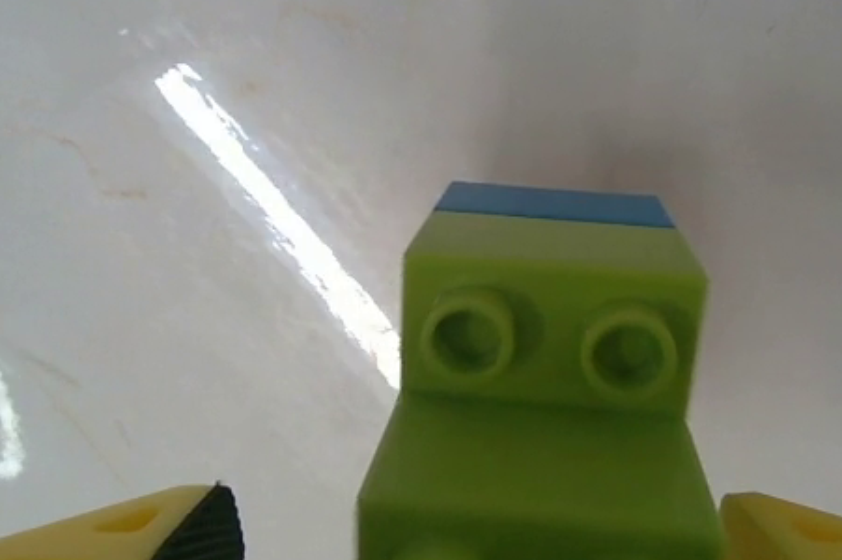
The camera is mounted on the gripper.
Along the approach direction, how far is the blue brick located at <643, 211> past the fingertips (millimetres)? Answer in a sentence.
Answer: The along-axis distance from the fingertips to the blue brick located at <643, 211> works out to 23 millimetres.
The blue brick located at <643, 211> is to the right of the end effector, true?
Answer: yep
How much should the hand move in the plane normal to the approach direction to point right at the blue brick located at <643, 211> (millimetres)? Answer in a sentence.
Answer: Move the gripper 23 millimetres to the right and 33 millimetres up.
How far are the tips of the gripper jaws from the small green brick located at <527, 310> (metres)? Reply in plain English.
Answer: Straight-line range from the fingertips to the small green brick located at <527, 310>: 0.034 metres.
